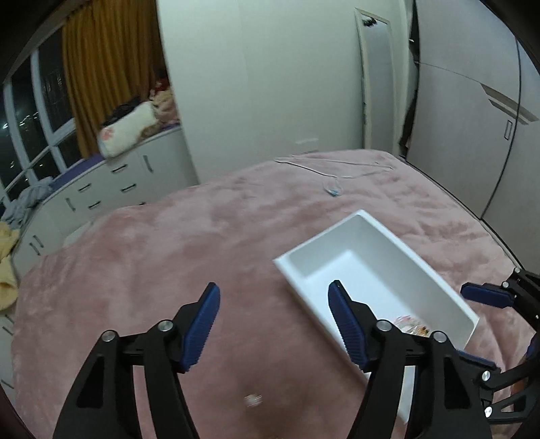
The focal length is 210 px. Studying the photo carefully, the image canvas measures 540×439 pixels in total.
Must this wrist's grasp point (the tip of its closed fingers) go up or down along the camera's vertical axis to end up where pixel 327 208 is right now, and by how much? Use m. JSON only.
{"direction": "up", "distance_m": 0.092}

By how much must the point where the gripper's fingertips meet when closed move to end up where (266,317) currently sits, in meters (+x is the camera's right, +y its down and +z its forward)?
(-0.008, 0.105, 0.189)

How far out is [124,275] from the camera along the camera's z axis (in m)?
0.37

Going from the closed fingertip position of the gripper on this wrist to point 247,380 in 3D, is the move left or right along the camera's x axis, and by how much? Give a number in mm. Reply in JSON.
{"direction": "left", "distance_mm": 36}

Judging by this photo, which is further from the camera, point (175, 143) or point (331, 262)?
point (175, 143)

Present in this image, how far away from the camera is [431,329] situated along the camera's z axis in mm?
250

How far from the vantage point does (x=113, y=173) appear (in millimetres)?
1105

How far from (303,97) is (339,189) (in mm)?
862

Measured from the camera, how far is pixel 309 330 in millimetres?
302

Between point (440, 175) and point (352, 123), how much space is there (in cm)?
87.1

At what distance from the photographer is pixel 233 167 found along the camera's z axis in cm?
114.0

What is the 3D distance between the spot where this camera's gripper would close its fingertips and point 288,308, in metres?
0.22

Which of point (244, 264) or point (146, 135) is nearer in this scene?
point (244, 264)

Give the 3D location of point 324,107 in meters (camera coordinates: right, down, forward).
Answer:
(0.339, -0.801, 1.123)

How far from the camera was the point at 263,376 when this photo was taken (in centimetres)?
25.1

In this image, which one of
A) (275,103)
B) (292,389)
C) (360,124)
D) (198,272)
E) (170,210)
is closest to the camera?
(292,389)

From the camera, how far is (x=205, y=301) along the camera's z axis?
0.321 ft

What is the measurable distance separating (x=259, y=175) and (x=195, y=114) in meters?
0.59

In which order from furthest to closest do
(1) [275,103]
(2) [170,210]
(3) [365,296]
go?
(1) [275,103] > (2) [170,210] > (3) [365,296]

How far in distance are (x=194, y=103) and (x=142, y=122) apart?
1.533ft

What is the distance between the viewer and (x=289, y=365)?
262 mm

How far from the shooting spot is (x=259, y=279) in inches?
14.71

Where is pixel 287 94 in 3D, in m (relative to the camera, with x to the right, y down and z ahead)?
(0.088, -0.786, 0.988)

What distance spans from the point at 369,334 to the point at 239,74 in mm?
1116

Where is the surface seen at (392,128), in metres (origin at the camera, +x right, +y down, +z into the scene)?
(1.005, -0.872, 1.356)

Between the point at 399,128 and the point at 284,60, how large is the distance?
1.20 meters

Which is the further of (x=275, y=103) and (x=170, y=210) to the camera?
(x=275, y=103)
